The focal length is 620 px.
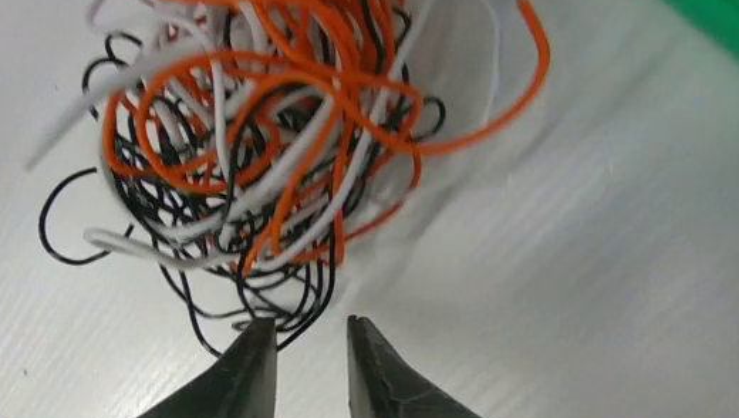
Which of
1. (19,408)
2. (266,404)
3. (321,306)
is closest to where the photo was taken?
(266,404)

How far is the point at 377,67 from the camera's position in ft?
0.451

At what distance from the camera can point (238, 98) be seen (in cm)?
12.9

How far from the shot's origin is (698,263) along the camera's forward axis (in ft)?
0.486

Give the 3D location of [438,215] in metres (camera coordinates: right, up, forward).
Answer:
(0.018, -0.002, 0.165)

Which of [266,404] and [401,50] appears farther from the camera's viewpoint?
[401,50]

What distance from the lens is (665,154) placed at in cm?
14.7

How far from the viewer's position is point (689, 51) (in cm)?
14.3

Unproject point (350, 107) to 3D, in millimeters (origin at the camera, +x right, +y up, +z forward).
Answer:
(-4, 20, 125)

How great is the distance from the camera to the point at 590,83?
15.0 cm

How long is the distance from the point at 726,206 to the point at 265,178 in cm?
10.3

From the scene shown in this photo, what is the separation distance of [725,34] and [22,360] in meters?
0.242

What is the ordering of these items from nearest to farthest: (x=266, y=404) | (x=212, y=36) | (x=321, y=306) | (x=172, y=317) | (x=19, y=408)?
(x=266, y=404), (x=212, y=36), (x=321, y=306), (x=172, y=317), (x=19, y=408)

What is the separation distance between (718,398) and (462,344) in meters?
0.061

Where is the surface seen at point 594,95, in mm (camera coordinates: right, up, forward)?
(52, 26, 150)

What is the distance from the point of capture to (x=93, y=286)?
0.207m

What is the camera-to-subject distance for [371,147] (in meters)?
0.143

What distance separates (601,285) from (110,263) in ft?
0.503

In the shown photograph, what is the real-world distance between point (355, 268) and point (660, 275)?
0.251 ft

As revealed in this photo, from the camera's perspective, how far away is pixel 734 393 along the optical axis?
14.9 centimetres

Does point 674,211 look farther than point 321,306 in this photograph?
No

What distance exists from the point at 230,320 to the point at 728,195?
0.137 metres

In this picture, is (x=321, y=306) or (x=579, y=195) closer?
(x=579, y=195)
